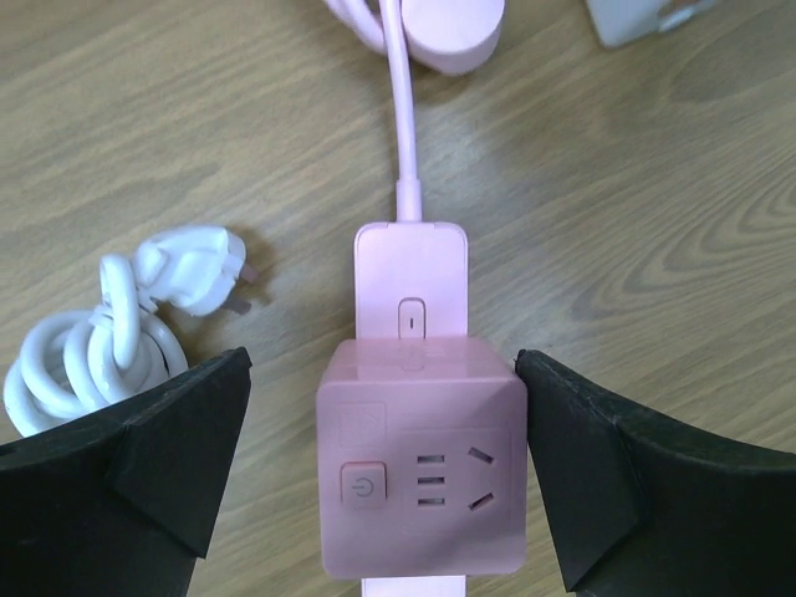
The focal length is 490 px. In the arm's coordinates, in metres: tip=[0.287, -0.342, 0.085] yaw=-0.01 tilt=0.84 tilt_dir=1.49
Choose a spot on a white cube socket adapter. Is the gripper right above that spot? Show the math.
White cube socket adapter: at (424, 417)
Going straight down, the gripper lands at: (382, 358)
Offset right in the picture ≈ 0.010 m
Offset up in the picture ≈ -0.013 m
Picture right, in the arm's axes = (cos(yaw), sin(yaw)) = (cos(-0.01), sin(-0.01)) = (1.000, -0.010)
Picture up, in the arm's axes = (-sin(yaw), cos(yaw)) = (0.010, 1.000)
Move = offset right × picture right + offset up × picture up = 0.010 × (1.000, -0.010) + (-0.013) × (0.010, 1.000) = (0.010, -0.013) m
New position = tip + move = (0.287, -0.342) + (0.010, -0.013) = (0.297, -0.355) m
Distance to move = √(0.010² + (-0.013)²) = 0.016 m
Lined up (within 0.02 m)? 0.016 < 0.02, so yes
